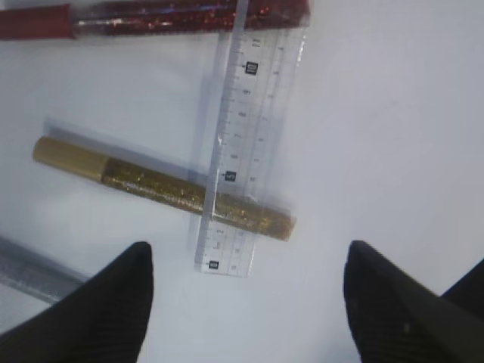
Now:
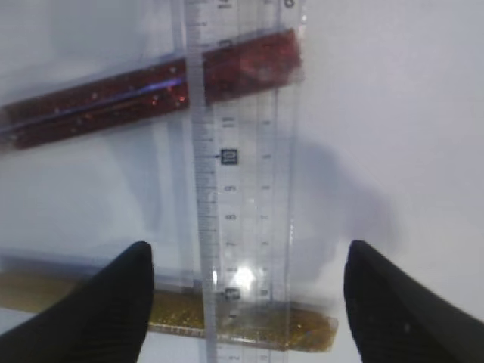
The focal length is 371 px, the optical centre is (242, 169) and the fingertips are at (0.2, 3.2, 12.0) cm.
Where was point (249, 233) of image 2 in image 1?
[252, 130]
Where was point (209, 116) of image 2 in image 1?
[245, 36]
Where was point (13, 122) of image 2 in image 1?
[108, 12]
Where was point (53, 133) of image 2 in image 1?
[135, 26]
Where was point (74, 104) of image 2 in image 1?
[156, 8]
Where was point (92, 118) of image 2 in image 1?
[166, 21]
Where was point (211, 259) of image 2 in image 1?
[221, 145]
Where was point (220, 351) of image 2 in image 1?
[211, 224]
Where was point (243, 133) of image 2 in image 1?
[264, 53]
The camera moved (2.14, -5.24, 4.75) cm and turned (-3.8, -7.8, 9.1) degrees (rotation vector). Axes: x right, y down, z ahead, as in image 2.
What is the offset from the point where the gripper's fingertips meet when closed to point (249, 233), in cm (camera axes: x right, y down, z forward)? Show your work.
Match in image 1: (252, 130)
Lens distortion: small
Without the rotation = (252, 130) rotated by (3.8, 7.8, -9.1) degrees = (295, 99)
Shift in y = 99 - 233 = -134 px
Pixels from centre = 99 - 169 = -70 px
Depth = (focal length * move down - pixels from centre * move ahead) / shift = (371 * (-5.24) - (-70) * 4.75) / (-134) = (-1944.04 - (-332.5)) / (-134) = -1611.54 / (-134) = 12.0 cm
Right of the camera = (x - centre x) * depth / focal length = (249 - 242) * 12.0 / 371 = 0.2 cm
Down from the camera = (y - centre y) * depth / focal length = (233 - 169) * 12.0 / 371 = 2.1 cm
From the fingertips = (right, down, depth) - fingertips = (0.2, 2.1, 12.0) - (0.2, 3.2, 12.0) = (0.0, -1.1, 0.0) cm
Between the fingers? maybe
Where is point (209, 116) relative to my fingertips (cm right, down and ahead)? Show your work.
Match in image 1: (245, 36)
Lens distortion: small
Without the rotation = (245, 36) rotated by (3.8, 7.8, -9.1) degrees = (273, 4)
Shift in y = 4 - 116 = -112 px
Pixels from centre = 4 - 169 = -165 px
Depth = (focal length * move down - pixels from centre * move ahead) / shift = (371 * (-5.24) - (-165) * 4.75) / (-112) = (-1944.04 - (-783.75)) / (-112) = -1160.29 / (-112) = 10.4 cm
Right of the camera = (x - centre x) * depth / focal length = (209 - 242) * 10.4 / 371 = -0.9 cm
Down from the camera = (y - centre y) * depth / focal length = (116 - 169) * 10.4 / 371 = -1.5 cm
From the fingertips = (right, down, depth) - fingertips = (-0.9, -1.5, 10.4) - (0.2, 3.2, 12.0) = (-1.1, -4.7, -1.6) cm
Between the fingers? no
